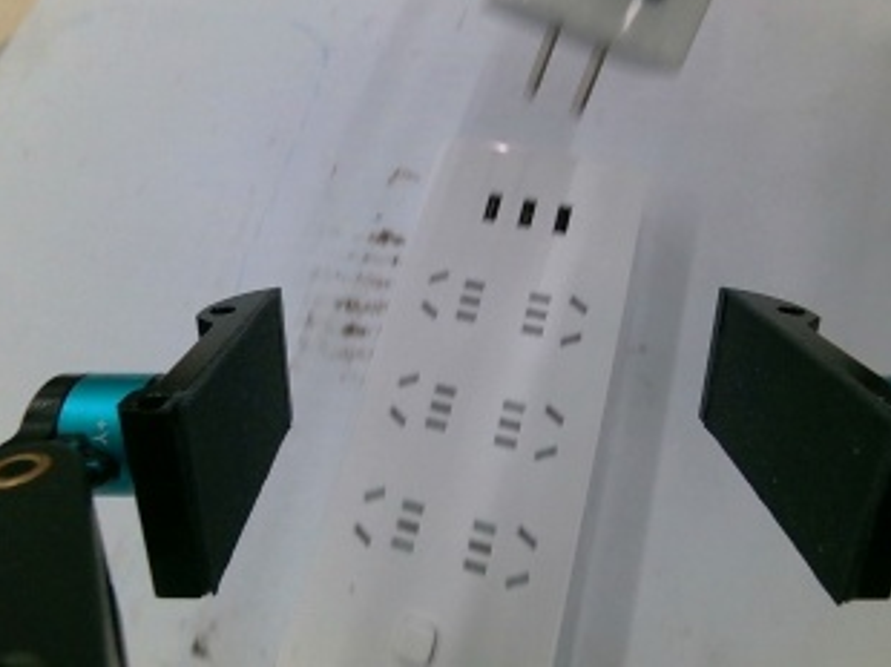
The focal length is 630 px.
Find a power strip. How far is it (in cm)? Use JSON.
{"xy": [449, 547], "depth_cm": 20.6}
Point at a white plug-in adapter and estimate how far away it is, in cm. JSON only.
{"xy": [639, 18], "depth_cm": 19.1}
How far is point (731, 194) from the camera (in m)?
0.27
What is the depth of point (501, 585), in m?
0.20
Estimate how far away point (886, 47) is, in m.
0.28
